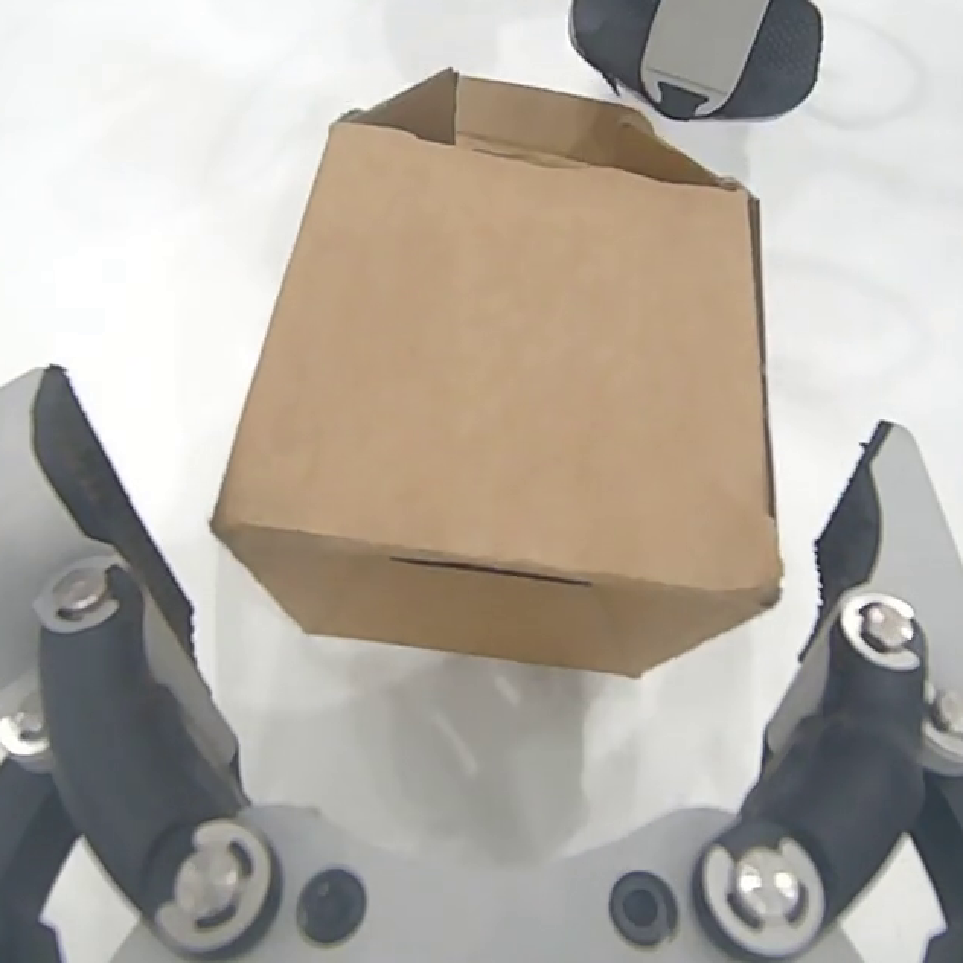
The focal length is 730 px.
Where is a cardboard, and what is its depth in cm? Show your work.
Pixel: (503, 439)
Edge pixels: (269, 330), (766, 429)
Apparent size = sqrt((766 - 269)^2 + (429 - 330)^2) = 507 px
Actual size ≈ 7.5 cm
Distance from the camera = focal length * actual size / apparent size = 730 * 7.5 / 507 = 10.8 cm
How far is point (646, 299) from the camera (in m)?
0.118
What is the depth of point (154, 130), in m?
0.237
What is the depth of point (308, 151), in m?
0.238
